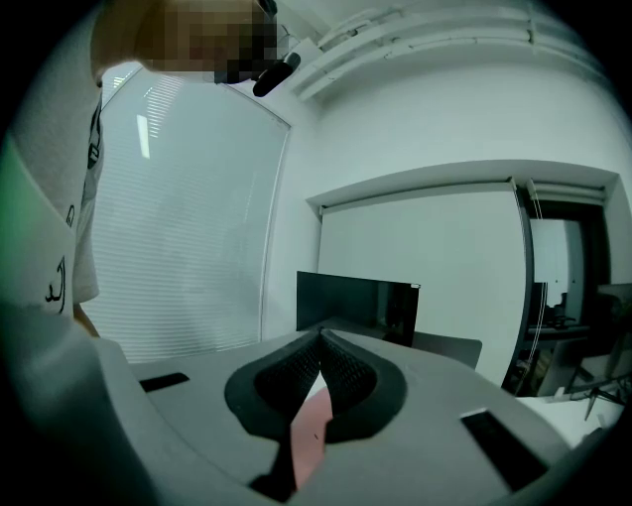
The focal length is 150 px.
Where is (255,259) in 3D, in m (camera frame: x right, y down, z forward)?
(-0.385, 0.040, 0.913)

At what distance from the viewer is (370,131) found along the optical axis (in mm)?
876

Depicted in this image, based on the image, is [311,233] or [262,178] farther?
[311,233]

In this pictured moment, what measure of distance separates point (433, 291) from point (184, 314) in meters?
1.310

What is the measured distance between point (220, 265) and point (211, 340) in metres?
0.442

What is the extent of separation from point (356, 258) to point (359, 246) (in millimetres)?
84

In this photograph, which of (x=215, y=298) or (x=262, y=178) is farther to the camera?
(x=262, y=178)

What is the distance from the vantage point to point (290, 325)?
42.27 inches

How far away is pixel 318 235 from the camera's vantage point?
1299 millimetres

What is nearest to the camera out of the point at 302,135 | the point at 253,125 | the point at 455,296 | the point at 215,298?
the point at 455,296

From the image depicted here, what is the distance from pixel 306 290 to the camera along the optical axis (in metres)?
0.814

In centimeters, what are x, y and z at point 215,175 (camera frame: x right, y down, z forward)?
(-57.2, -44.6, 71.0)

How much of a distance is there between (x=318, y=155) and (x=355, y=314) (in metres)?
1.283

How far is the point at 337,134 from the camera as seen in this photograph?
3.574 feet

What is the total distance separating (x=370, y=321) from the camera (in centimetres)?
53.0

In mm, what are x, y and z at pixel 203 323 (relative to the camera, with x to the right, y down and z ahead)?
(-615, 385, 662)

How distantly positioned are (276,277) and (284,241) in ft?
0.843

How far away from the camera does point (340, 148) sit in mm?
1037

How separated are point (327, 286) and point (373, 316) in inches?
9.92

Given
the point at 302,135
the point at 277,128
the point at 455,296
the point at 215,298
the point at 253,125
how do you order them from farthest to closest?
the point at 302,135 → the point at 277,128 → the point at 253,125 → the point at 215,298 → the point at 455,296

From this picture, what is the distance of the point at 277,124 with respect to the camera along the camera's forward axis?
98.2 cm

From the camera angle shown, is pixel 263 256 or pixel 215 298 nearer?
pixel 215 298

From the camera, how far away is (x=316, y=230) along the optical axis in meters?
1.283
